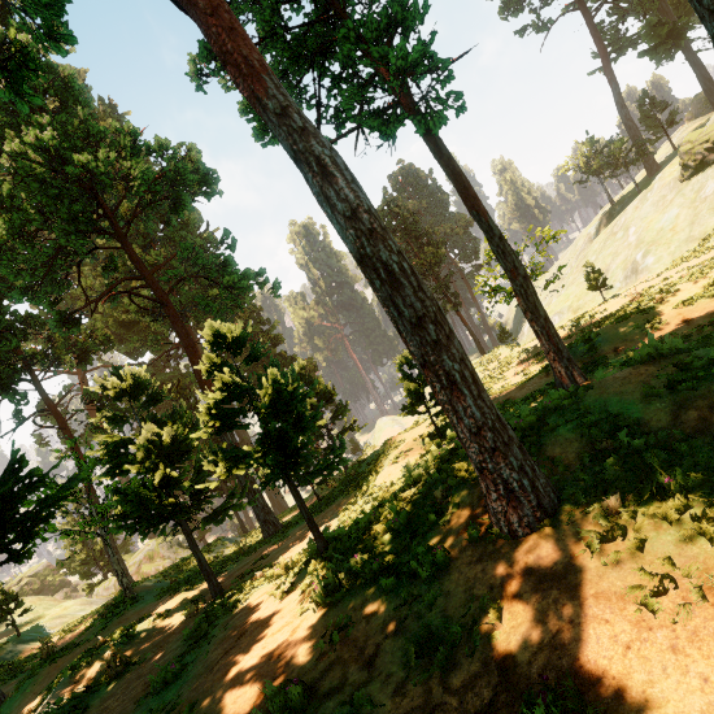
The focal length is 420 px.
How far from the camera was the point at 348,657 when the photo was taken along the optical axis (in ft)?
20.5

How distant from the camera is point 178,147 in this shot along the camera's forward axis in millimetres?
20536

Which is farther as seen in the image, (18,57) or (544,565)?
(18,57)

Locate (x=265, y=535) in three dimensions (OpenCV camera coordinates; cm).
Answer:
(-448, 878, 2097)

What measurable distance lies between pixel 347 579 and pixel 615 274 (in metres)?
40.4

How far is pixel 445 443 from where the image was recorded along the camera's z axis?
46.3 ft

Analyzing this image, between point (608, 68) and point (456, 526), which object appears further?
point (608, 68)

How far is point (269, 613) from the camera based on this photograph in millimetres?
9573

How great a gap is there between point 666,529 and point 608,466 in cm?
153

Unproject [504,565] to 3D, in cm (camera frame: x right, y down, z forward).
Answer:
(202, 283, 570)

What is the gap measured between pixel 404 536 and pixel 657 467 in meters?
4.58

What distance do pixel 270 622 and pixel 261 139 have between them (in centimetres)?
1481

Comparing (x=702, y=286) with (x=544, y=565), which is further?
(x=702, y=286)

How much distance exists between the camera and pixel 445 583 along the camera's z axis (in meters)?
6.10

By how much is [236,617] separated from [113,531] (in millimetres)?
4669

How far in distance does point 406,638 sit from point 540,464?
3.62 meters

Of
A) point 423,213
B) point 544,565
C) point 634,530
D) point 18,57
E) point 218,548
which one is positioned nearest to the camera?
point 634,530

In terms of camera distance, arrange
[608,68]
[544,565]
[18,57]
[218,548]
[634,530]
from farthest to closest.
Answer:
[608,68] → [218,548] → [18,57] → [544,565] → [634,530]

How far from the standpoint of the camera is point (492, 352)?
37.0m

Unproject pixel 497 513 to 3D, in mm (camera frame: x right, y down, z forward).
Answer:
(2086, 2297, 6134)

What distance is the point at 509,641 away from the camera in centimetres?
466

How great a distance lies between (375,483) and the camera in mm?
14857

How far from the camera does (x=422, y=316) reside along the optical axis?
5.88 m
